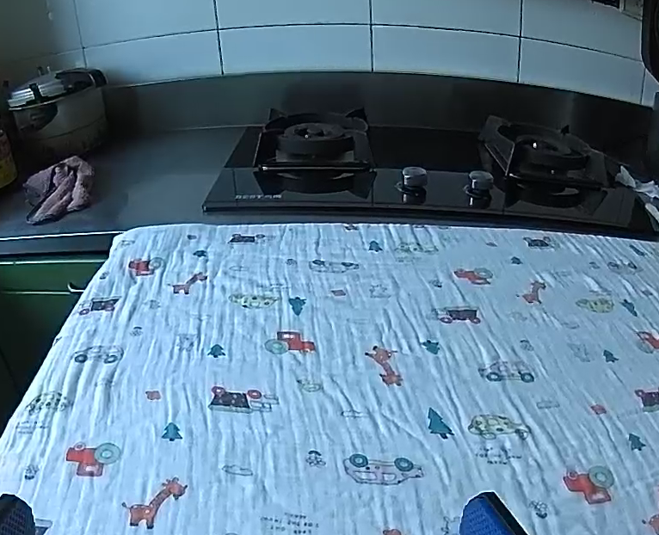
How far into the scene is the spot at pixel [257, 282], counting from the camera? [millimeters] 566
How far into the scene is the spot at pixel [520, 66], counting from the camera? [millimeters] 1066
How far into the scene is the spot at pixel [526, 287], counting from the camera? [millimeters] 562
